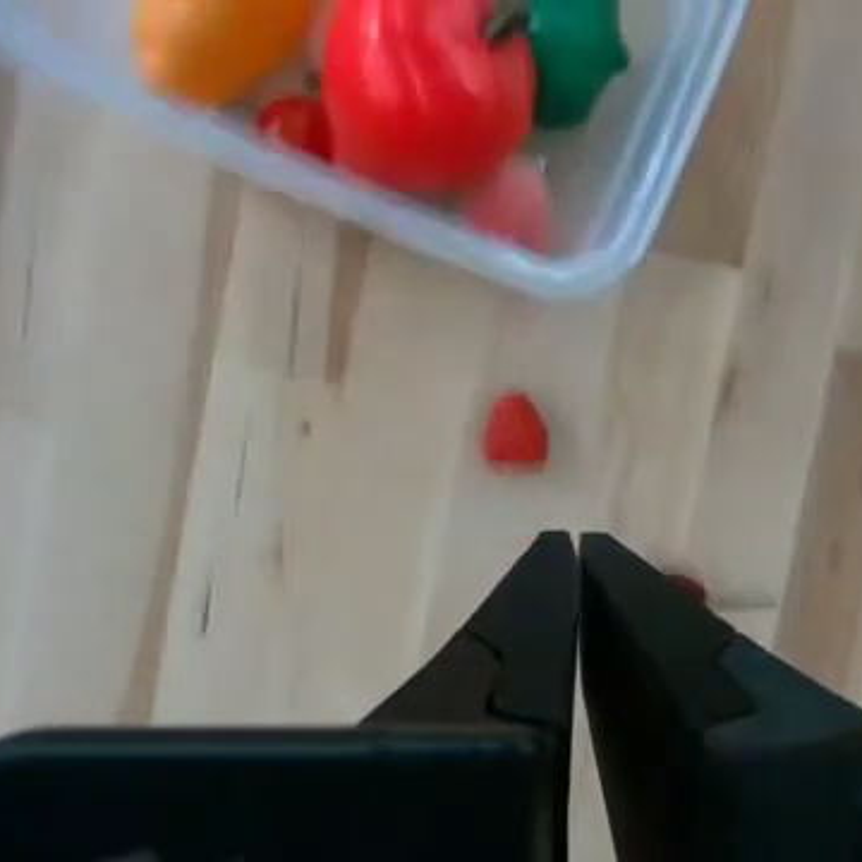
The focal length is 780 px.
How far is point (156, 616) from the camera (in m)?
0.257
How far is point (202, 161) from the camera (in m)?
0.249
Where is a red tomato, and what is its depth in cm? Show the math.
Position in the image: (425, 87)
Edge pixels: (324, 98), (532, 98)
Apparent size = 532 - 324 = 208 px
Physical size ≈ 5.7 cm
Depth = focal length · physical size / apparent size = 780 · 5.7 / 208 = 21.4 cm
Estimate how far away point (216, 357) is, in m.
0.253
